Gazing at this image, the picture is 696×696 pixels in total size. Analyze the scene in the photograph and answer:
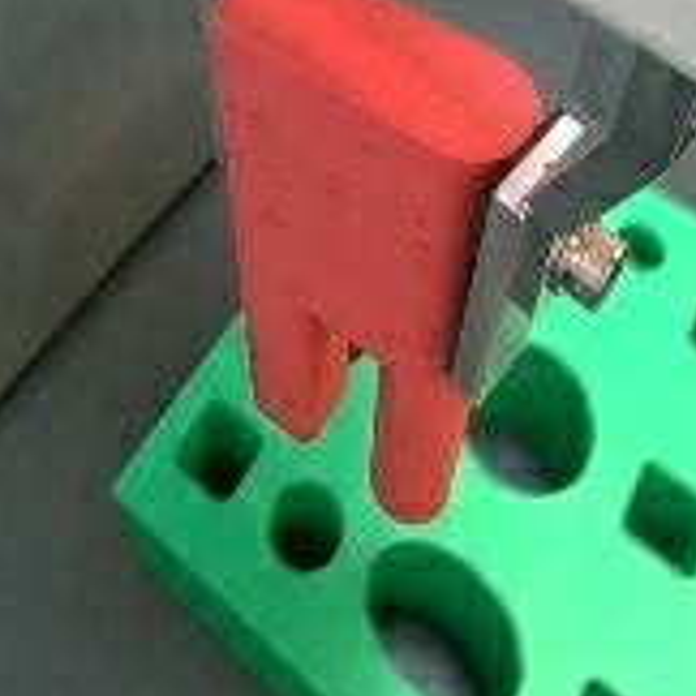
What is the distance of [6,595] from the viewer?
0.866 feet

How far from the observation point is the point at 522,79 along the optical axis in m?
0.116

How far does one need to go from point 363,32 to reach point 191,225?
9.91 inches

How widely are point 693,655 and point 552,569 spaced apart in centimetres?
4.8

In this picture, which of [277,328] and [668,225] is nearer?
[277,328]

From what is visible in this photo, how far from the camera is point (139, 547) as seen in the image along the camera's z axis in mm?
262

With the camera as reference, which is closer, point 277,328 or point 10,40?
point 277,328

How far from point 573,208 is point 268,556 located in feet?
0.509

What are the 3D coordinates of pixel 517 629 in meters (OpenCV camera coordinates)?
(0.056, 0.070, 0.223)

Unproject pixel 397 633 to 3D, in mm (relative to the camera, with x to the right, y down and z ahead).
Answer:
(19, 85, 265)

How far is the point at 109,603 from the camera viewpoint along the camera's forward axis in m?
0.266

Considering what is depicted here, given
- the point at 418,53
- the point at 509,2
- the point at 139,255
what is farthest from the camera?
the point at 509,2

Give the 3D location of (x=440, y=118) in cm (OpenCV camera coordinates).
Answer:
(1.5, -2.9, 11.3)

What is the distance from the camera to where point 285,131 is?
131 mm

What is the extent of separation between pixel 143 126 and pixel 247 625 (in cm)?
21.4

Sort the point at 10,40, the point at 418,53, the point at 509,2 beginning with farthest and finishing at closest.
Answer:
the point at 509,2 > the point at 10,40 > the point at 418,53

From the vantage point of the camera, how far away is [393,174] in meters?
0.120

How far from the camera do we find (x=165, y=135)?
356mm

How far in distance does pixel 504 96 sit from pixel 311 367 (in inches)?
3.07

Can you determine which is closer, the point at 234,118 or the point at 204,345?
the point at 234,118

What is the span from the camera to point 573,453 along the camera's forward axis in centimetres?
27.9

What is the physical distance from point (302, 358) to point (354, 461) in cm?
8.1

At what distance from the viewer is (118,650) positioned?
257 millimetres
